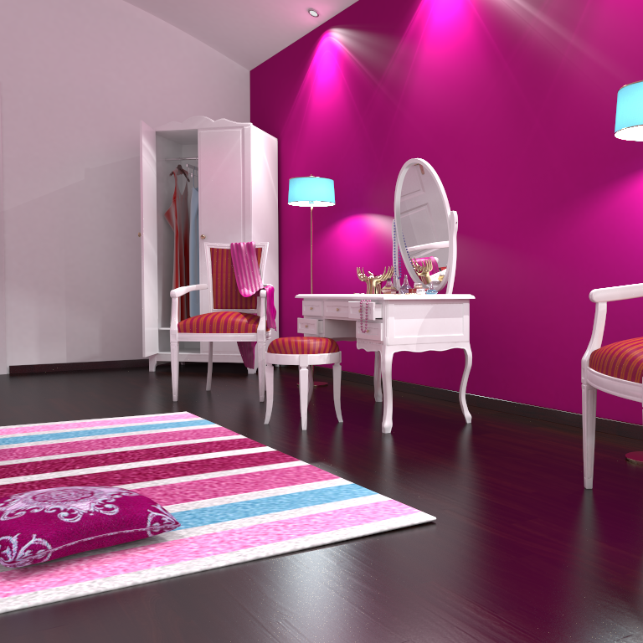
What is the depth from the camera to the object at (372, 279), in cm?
392.6
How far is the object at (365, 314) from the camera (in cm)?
319.7
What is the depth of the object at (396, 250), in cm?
391.7
